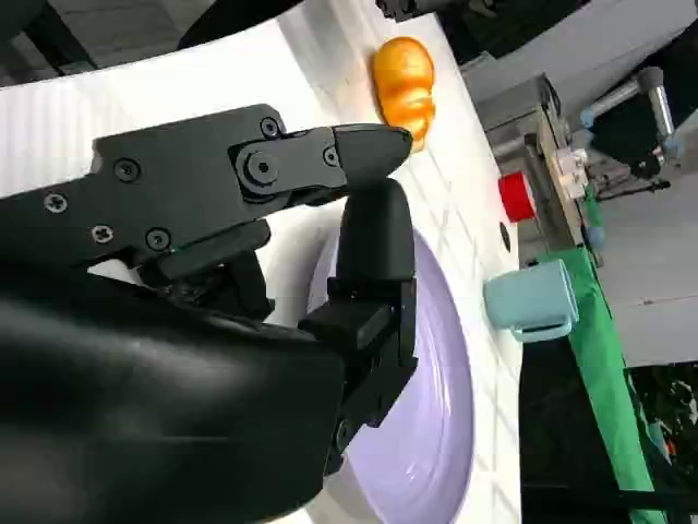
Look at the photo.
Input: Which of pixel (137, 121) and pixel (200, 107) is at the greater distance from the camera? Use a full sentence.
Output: Depth comparison of pixel (137, 121) and pixel (200, 107): the farther is pixel (200, 107).
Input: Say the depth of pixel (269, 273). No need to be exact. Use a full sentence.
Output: From the viewpoint of this photo, pixel (269, 273) is 8 in away.
